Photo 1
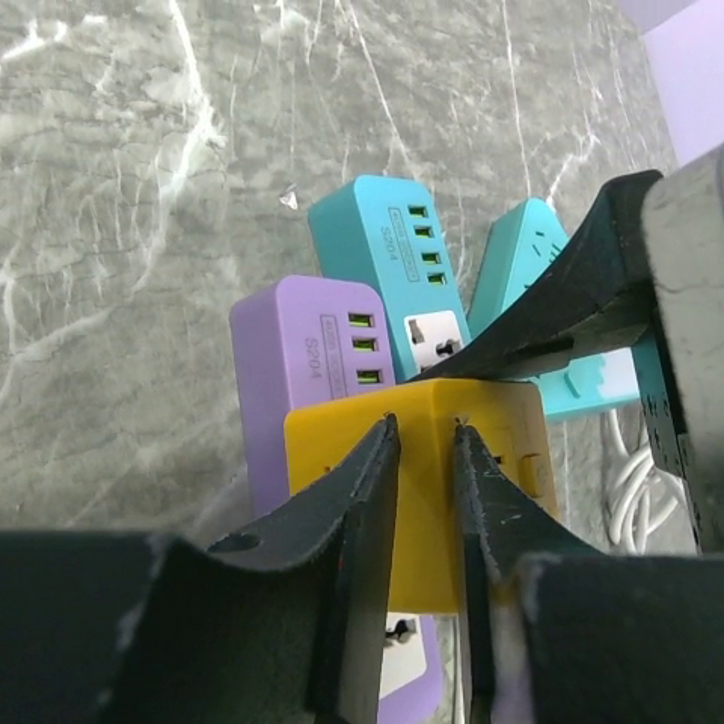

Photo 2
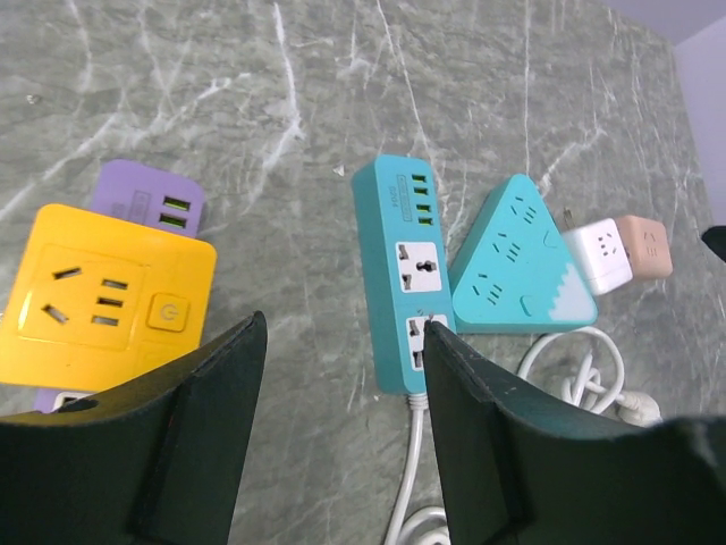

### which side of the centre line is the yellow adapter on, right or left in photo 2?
Left

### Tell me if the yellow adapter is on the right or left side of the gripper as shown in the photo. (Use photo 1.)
Right

